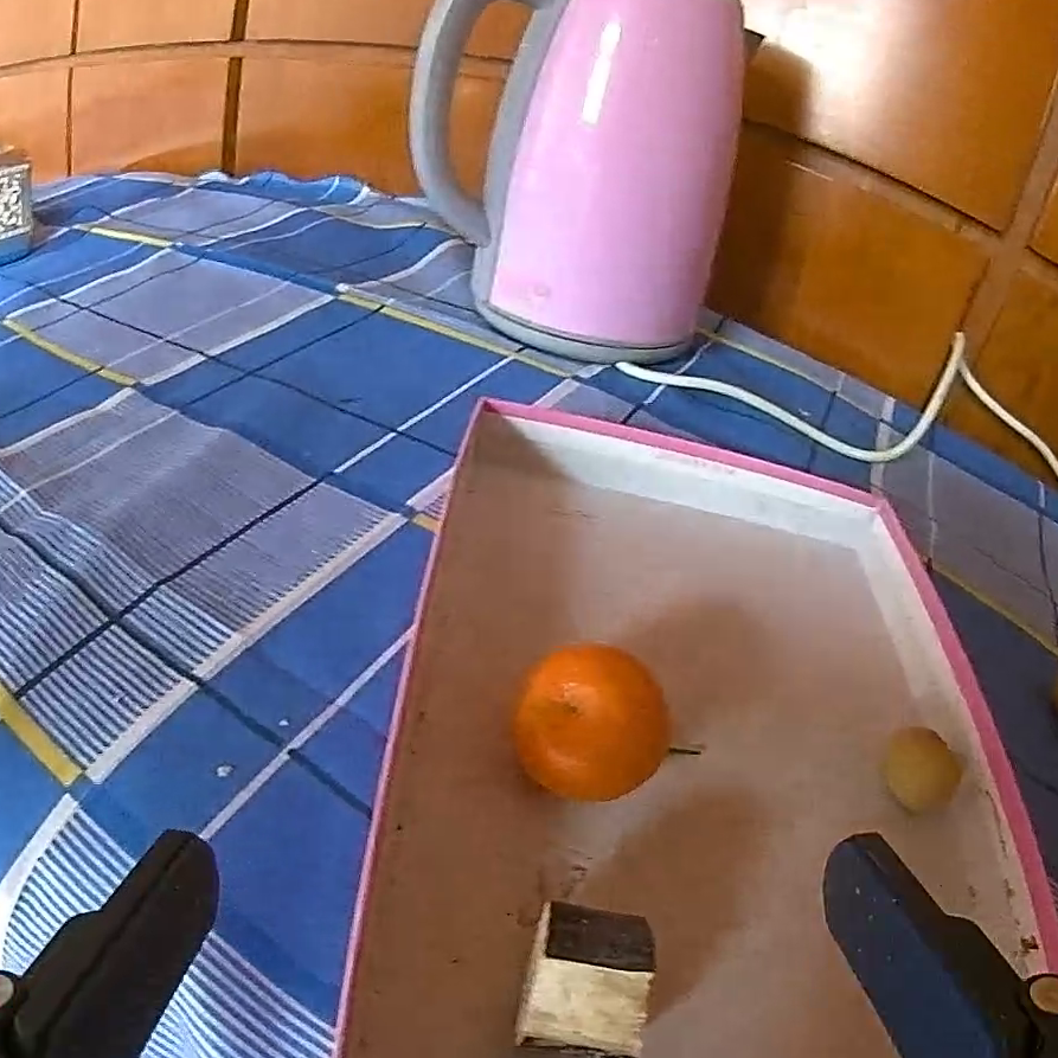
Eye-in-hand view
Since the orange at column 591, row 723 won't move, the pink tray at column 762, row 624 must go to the left in the image to meet it.
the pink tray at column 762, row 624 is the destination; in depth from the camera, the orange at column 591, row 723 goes farther
